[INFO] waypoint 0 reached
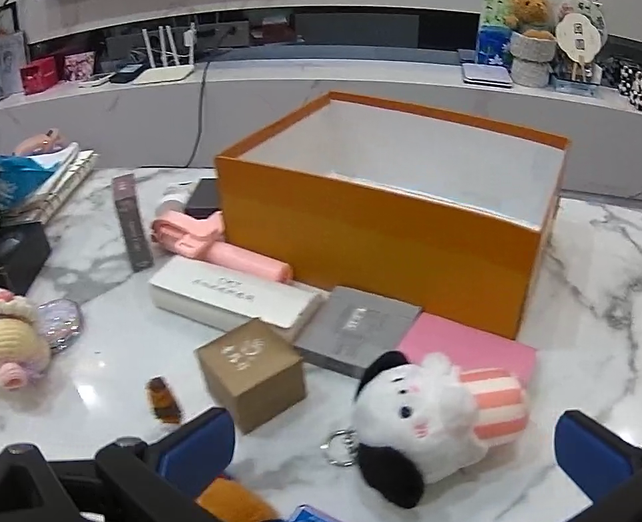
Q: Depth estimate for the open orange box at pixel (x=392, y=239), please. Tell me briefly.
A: About 40.7 cm.
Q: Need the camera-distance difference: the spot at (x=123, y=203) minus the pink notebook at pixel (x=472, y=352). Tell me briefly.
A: Roughly 10.2 cm farther from the camera.
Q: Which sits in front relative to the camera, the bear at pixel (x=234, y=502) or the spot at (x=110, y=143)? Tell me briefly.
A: The bear at pixel (x=234, y=502) is closer.
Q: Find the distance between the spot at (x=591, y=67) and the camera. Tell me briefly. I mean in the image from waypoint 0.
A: About 133.4 cm from the camera.
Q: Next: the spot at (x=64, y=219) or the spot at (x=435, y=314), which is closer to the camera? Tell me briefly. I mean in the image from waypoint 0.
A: Going with the spot at (x=435, y=314).
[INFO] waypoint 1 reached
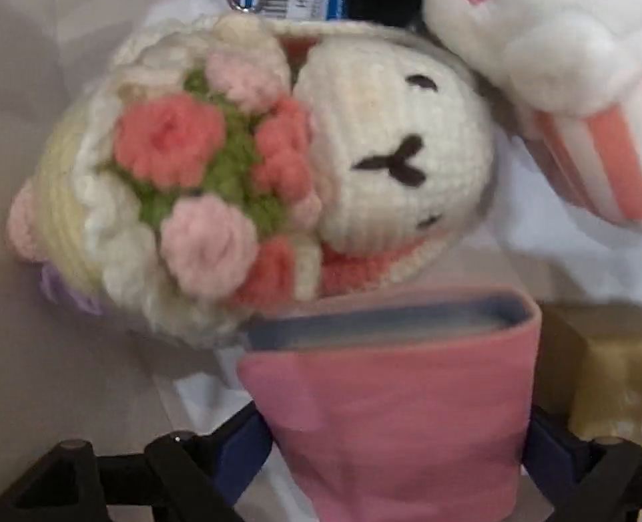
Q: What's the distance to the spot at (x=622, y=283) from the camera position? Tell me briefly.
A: It's 16.3 cm away.
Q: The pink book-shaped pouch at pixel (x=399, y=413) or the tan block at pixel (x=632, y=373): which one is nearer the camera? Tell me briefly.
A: The pink book-shaped pouch is closer to the camera.
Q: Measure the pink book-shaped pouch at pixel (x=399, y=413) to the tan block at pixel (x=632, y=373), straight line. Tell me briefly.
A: That's roughly 8.1 cm.
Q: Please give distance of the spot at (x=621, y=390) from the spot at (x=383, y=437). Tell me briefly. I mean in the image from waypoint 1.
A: It comes to 8.1 cm.
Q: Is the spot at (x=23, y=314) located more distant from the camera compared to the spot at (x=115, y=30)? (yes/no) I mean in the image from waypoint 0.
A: no
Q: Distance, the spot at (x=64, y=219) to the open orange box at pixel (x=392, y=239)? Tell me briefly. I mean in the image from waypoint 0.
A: I get 48.7 cm.
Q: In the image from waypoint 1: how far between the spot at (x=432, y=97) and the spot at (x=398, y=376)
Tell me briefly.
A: I get 6.3 cm.
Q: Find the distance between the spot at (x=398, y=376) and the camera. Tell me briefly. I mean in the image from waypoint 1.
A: Approximately 9.8 cm.
